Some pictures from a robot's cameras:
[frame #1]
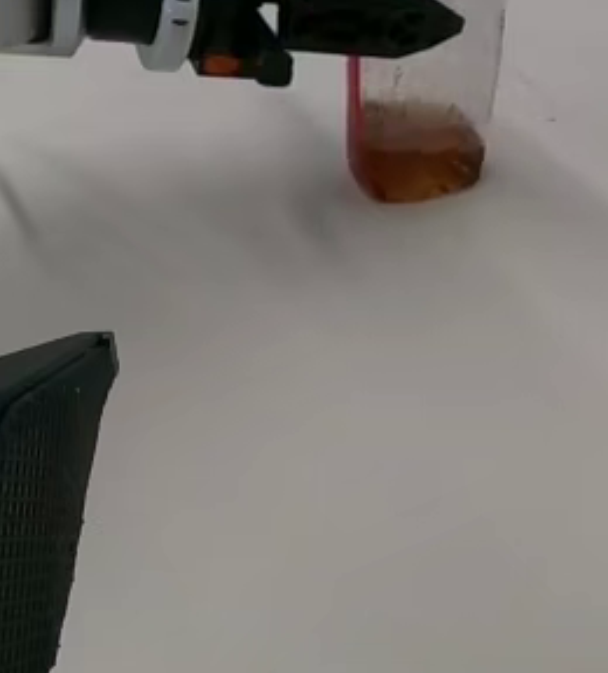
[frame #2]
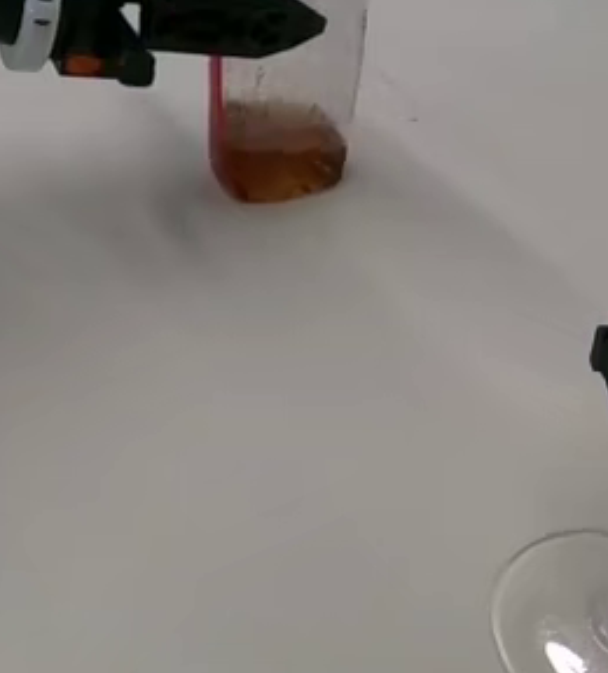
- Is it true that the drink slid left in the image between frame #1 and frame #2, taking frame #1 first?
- Yes.
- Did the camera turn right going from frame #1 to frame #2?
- Yes.
